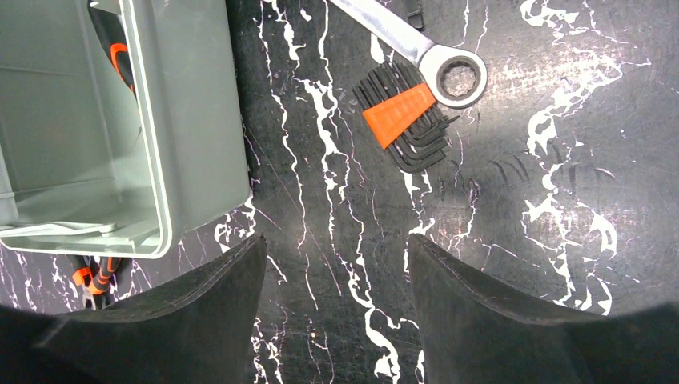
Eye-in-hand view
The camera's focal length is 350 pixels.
Prompt: How far does the wrench sit from the gripper fingertips? Use cm.
Response: 15.0

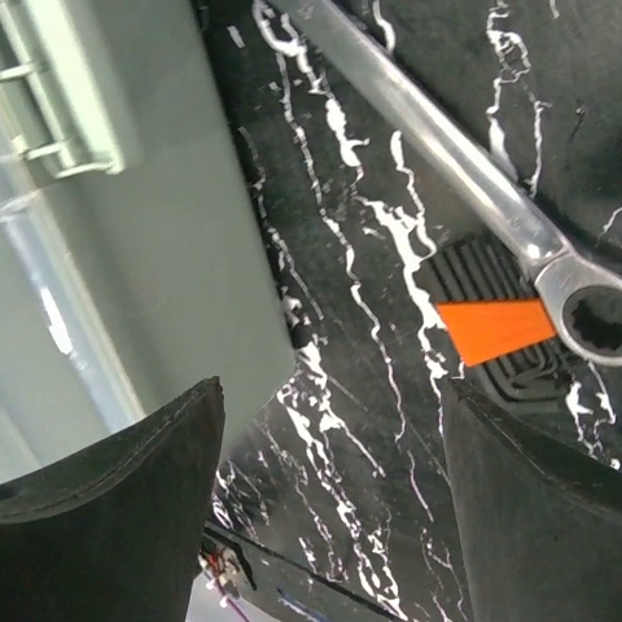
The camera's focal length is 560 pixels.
Prompt: How far does the wrench sit from the gripper fingertips? Use cm.
Response: 10.9

